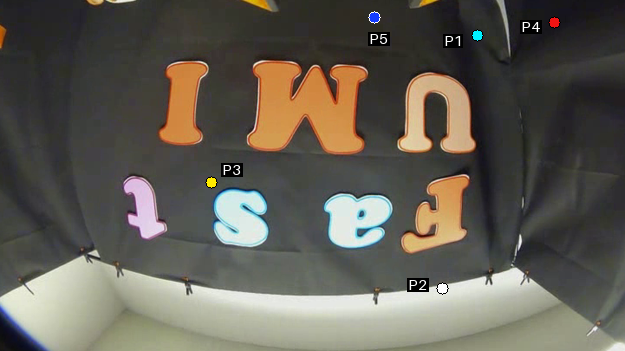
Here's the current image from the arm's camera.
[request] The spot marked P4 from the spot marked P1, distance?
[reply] Looks like 0.370 metres.
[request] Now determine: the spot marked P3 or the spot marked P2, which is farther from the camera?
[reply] The spot marked P2 is further away.
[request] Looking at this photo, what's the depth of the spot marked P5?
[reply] Its depth is about 0.774 metres.
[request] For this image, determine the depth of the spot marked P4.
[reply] Close to 0.523 metres.
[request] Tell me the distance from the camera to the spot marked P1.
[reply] The camera is 0.855 metres from the spot marked P1.
